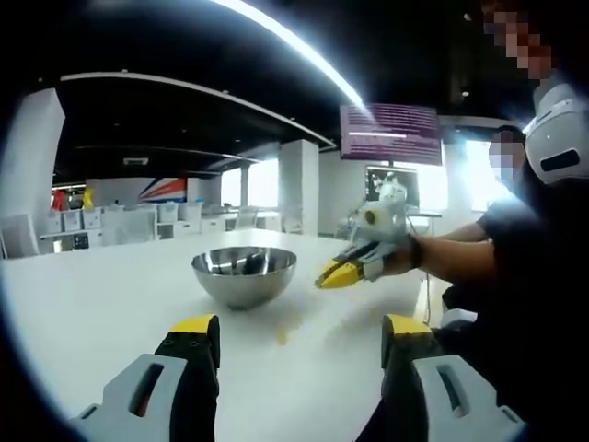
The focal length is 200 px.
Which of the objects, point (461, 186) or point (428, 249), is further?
point (461, 186)

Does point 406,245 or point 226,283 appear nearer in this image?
point 226,283

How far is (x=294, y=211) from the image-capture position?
3795 mm

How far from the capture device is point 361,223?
328 millimetres

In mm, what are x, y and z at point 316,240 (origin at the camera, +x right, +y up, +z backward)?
(81, -79, -1014)

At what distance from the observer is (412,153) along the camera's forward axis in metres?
0.906

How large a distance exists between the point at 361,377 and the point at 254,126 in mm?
4465

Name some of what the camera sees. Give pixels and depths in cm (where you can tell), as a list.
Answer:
- steel bowl (244, 273)
- small yellow candy (283, 337): 24.7 cm

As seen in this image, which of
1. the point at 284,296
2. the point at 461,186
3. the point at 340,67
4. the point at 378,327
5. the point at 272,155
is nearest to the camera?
the point at 378,327

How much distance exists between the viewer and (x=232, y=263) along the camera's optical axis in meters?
0.384

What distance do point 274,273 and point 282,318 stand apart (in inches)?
3.46

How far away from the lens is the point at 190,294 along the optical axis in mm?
353

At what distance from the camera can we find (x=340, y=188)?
4.993 m

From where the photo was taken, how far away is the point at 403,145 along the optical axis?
91.0cm

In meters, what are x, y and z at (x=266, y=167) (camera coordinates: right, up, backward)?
(-0.962, 1.647, -5.275)

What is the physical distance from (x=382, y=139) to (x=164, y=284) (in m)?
1.148

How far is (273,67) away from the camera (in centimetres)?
202.6

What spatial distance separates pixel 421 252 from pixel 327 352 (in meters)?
0.243
